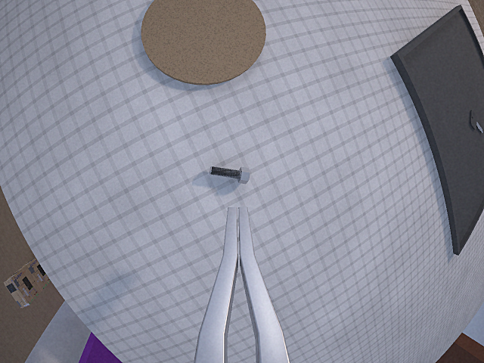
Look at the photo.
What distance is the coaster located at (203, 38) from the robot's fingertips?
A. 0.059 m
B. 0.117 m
B. 0.117 m
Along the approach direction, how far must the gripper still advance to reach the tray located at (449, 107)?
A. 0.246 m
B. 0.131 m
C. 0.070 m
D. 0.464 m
B. 0.131 m
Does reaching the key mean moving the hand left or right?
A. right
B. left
A. right
